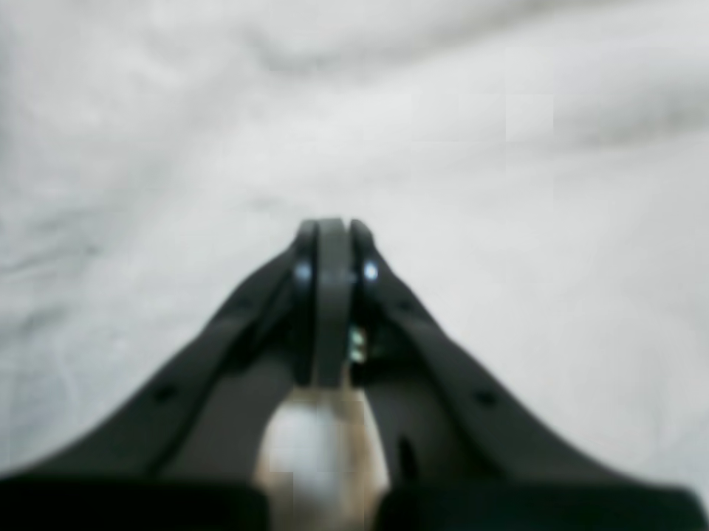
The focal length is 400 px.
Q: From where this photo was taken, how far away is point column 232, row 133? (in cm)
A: 12 cm
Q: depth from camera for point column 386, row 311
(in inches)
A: 3 in
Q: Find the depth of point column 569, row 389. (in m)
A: 0.14 m
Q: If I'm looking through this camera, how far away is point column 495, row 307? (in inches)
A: 5 in
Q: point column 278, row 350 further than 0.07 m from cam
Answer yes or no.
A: yes
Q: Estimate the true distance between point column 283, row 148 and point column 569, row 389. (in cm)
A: 12 cm
